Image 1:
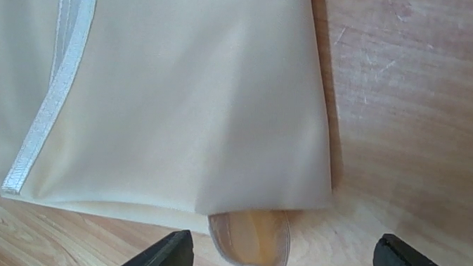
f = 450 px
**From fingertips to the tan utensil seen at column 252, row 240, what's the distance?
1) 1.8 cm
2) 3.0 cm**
1)

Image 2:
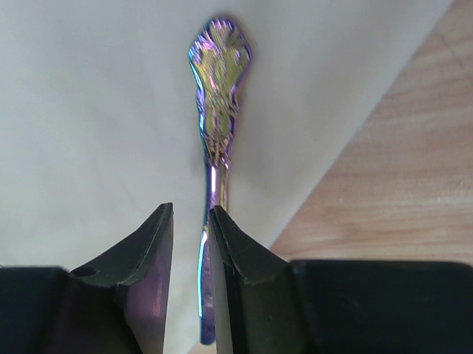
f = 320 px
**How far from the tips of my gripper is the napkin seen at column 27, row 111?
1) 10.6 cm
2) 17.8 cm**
1)

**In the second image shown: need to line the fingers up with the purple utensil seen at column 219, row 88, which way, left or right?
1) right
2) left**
1)

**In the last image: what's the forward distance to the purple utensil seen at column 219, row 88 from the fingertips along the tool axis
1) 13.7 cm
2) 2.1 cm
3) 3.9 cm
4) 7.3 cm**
3)

